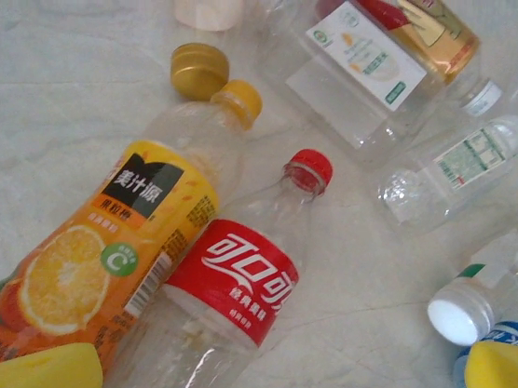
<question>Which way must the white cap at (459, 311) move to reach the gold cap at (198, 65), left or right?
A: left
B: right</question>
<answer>A</answer>
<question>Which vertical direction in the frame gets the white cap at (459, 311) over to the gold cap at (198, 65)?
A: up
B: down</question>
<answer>A</answer>
